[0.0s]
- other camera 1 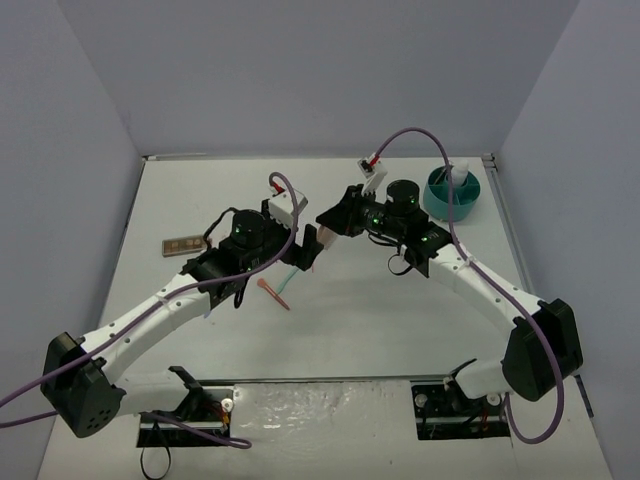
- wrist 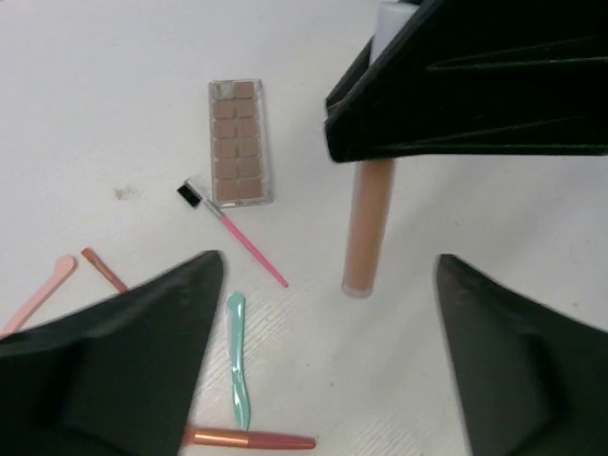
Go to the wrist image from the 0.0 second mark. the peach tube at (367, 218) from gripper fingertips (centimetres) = 2
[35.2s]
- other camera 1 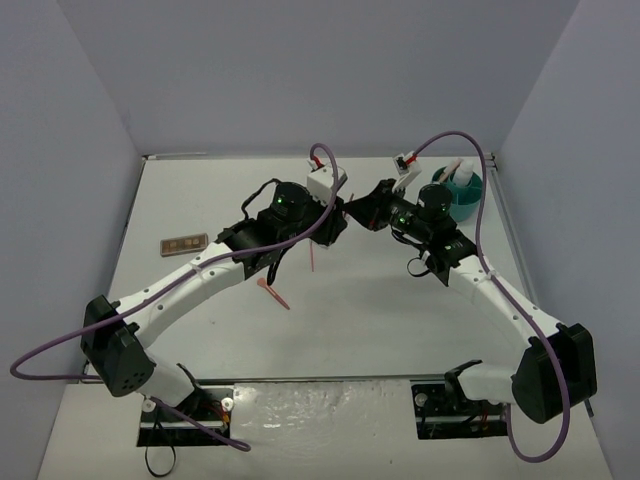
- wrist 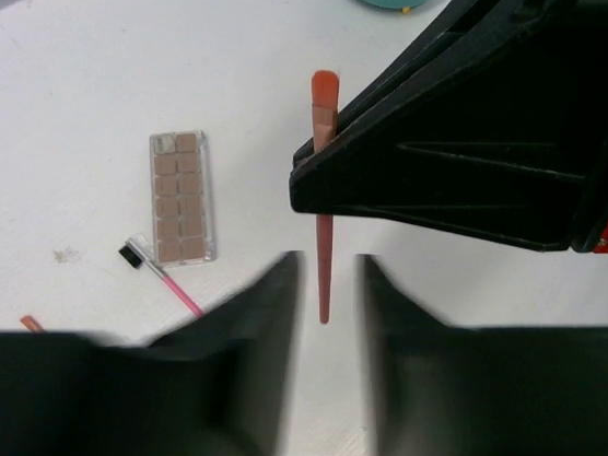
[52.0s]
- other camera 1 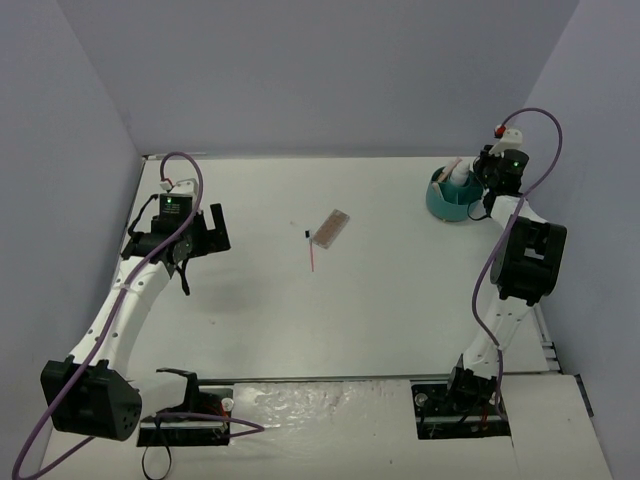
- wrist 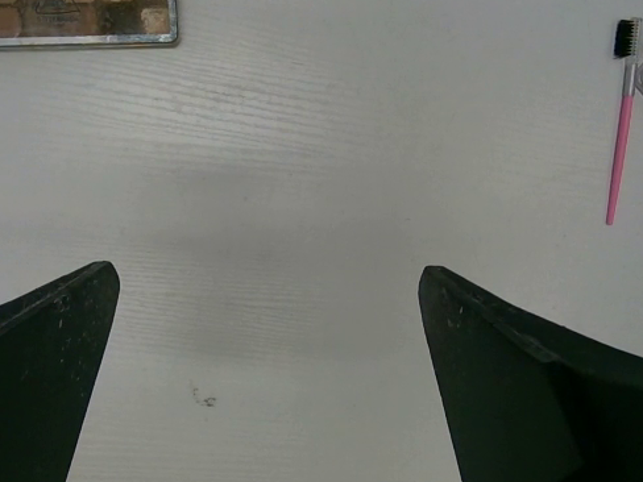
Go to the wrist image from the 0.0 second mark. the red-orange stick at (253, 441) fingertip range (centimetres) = 24
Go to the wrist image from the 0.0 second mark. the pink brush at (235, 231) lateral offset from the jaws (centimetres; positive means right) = -9
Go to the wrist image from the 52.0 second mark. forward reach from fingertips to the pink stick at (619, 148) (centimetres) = 16
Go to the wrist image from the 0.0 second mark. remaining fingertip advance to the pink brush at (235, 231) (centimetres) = 14
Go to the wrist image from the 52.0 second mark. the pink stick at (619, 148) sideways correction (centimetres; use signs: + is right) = 22
